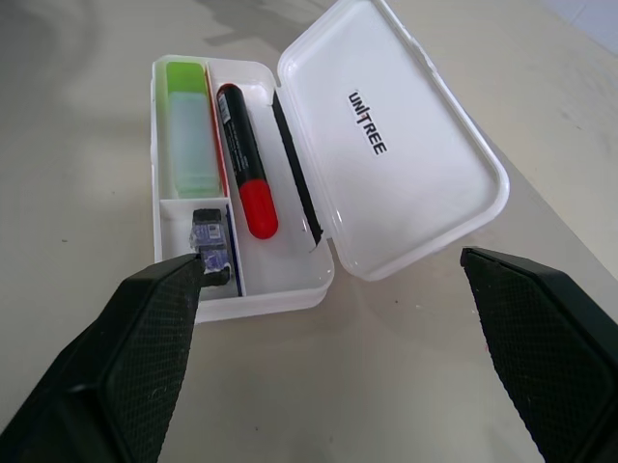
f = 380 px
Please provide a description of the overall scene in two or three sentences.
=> An open case with a hinged lid bearing the word "UNITREE" rests on a plain, pale surface. Its compartments contain a marker, a translucent item with a coloured end, and a few smaller items. Two dark gripper fingers are visible at the lower left and right of the view.
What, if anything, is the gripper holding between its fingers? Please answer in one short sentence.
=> The gripper is not holding anything.
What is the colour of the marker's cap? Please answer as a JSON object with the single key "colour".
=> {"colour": "red"}
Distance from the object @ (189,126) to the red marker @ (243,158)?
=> 4.8 centimetres.
